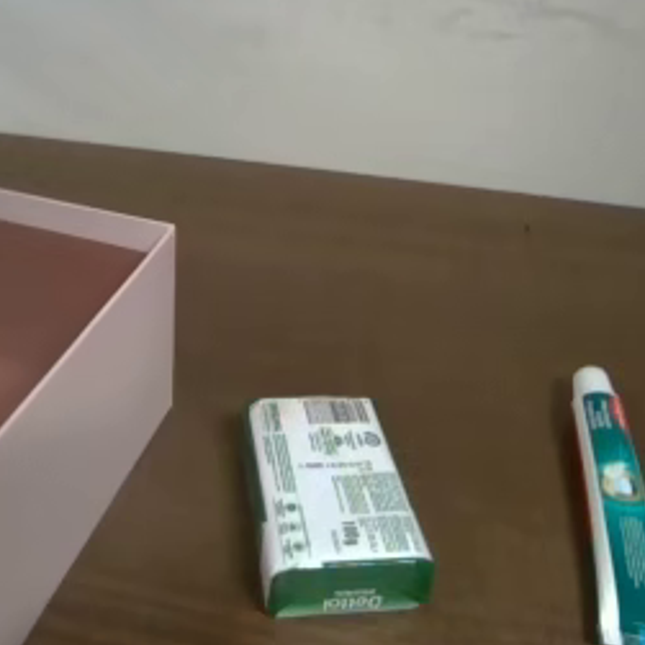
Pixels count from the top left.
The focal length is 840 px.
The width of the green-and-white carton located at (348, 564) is 2in.
